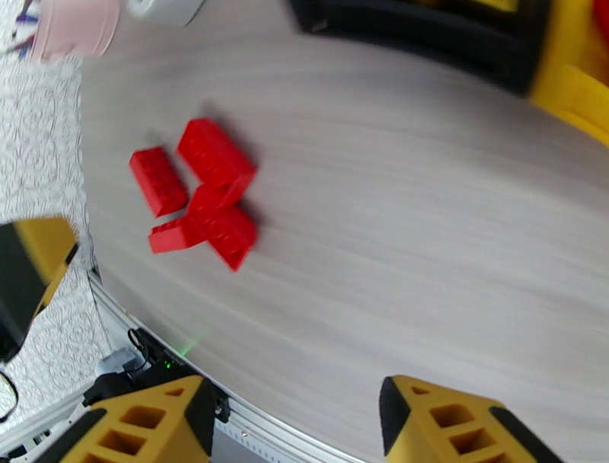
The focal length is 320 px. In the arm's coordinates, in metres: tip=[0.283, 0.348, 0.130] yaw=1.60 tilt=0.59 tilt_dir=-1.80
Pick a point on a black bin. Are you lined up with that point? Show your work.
Black bin: pixel (427, 35)
Going straight down, the gripper lands at: (414, 262)
Error right in the image ≈ 0.010 m
Error up in the image ≈ 0.119 m
Image right, in the arm's axes = (cos(yaw), sin(yaw)) = (cos(1.60), sin(1.60)) = (-0.029, 1.000)
Image up, in the arm's axes = (-sin(yaw), cos(yaw)) = (-1.000, -0.029)
Move = error right × image right + error up × image up = 0.010 × (-0.029, 1.000) + 0.119 × (-1.000, -0.029) = (-0.119, 0.007) m
Target = tip + move = (0.283, 0.348) + (-0.119, 0.007) = (0.164, 0.355) m
Distance to move = √((-0.119)² + 0.007²) = 0.119 m
Lined up (within 0.02 m)? 0.119 ≥ 0.02, so no
